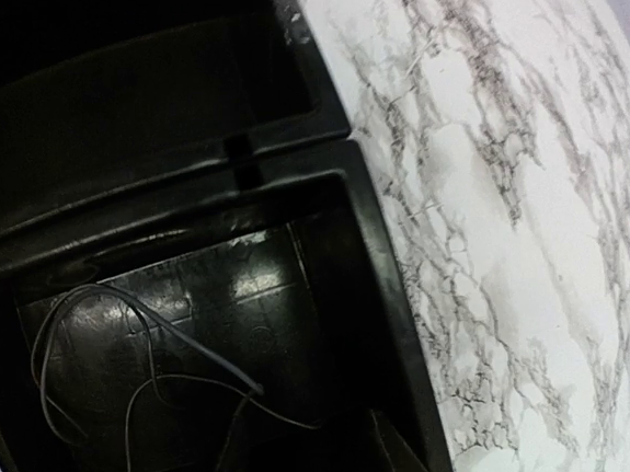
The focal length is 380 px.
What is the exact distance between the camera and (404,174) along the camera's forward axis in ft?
0.659

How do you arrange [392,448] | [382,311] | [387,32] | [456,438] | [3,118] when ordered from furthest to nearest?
1. [387,32]
2. [456,438]
3. [3,118]
4. [382,311]
5. [392,448]

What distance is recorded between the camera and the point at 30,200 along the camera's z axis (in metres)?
0.084

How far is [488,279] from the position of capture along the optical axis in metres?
0.207

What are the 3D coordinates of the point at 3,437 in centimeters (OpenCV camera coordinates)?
(-12.1, 7.9, 9.7)

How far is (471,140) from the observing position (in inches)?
8.52

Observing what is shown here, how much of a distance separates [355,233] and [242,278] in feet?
0.258

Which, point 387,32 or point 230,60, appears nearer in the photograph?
point 230,60

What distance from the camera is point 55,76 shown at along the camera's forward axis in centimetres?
15.5

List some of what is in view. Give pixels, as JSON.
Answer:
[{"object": "thin grey cable", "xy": [150, 358]}]

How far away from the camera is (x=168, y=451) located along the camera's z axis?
5.90 inches

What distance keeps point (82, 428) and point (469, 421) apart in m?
0.212

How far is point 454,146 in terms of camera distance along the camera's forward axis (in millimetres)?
212

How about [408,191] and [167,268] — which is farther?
[408,191]

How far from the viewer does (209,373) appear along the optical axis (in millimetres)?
160

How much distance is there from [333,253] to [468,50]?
195 millimetres

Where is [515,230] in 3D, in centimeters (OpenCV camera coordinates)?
(12.7, -0.4, 21.7)

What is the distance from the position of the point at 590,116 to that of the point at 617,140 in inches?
1.81
